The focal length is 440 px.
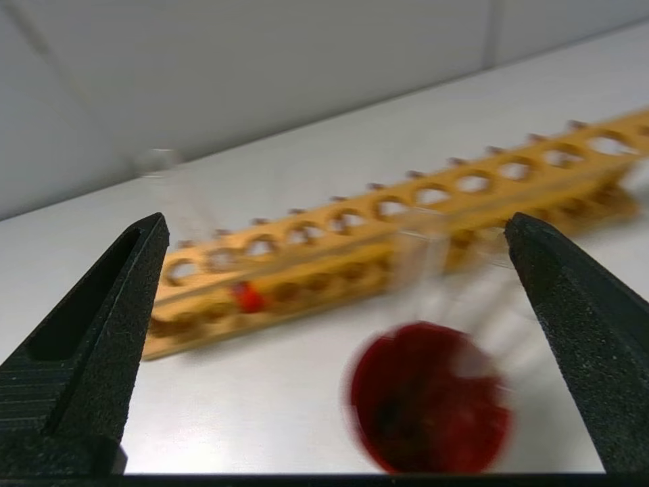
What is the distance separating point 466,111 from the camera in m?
0.458

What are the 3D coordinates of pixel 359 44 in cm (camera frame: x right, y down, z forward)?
(3.4, -19.8, 43.4)

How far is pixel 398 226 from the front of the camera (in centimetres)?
28.8

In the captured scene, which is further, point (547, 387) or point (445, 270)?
point (445, 270)

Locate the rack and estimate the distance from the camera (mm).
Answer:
(377, 226), 289 mm

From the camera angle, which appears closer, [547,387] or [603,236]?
[547,387]

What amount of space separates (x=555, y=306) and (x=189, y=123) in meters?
0.435

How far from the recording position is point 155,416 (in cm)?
33.9

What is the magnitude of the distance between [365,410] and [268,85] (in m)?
0.336

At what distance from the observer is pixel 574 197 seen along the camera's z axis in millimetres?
360

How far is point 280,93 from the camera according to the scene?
458 millimetres

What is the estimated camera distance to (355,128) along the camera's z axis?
472 mm

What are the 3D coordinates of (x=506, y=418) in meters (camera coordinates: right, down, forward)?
(0.089, 0.085, 0.217)

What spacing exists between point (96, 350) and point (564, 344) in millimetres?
97

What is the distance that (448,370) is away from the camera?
26.1 centimetres

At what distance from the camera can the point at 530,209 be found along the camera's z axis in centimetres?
36.1

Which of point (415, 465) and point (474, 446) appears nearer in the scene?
point (474, 446)

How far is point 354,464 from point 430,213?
0.586ft
